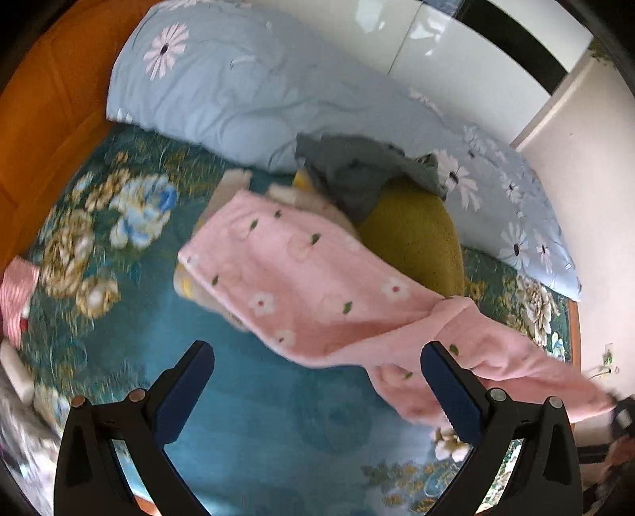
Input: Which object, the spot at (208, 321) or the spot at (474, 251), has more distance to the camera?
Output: the spot at (474, 251)
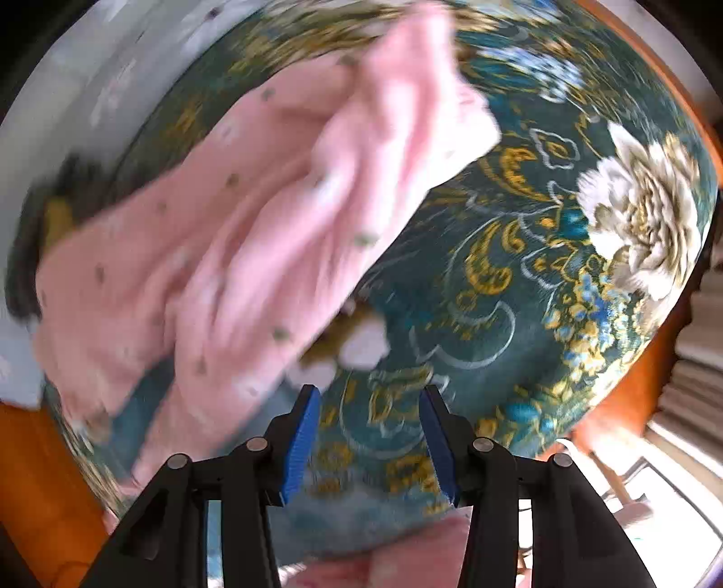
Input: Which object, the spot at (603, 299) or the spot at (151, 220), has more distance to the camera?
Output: the spot at (151, 220)
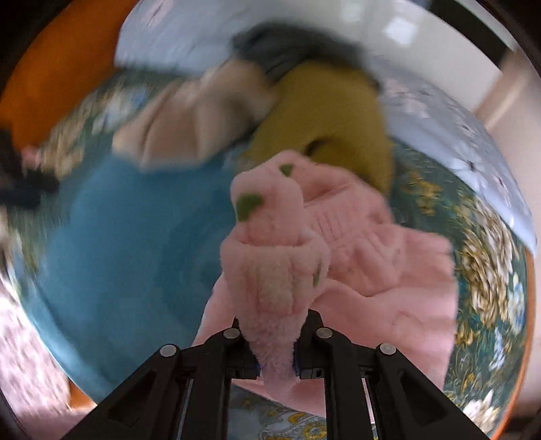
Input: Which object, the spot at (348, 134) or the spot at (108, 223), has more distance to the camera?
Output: the spot at (108, 223)
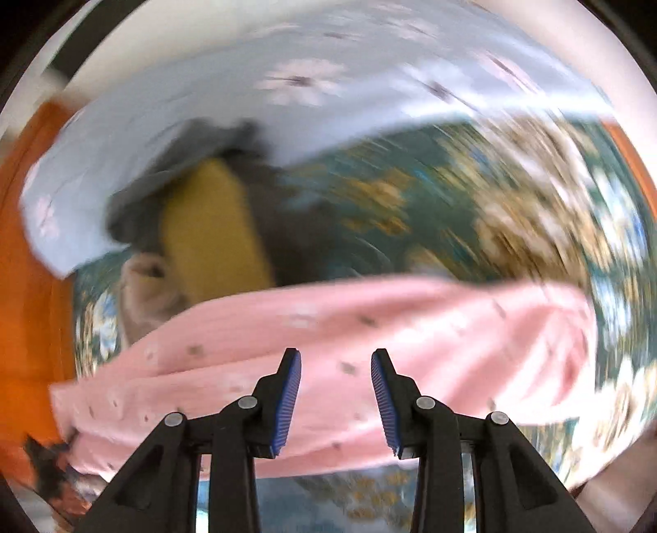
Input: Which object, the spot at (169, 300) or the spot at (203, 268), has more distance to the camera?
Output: the spot at (169, 300)
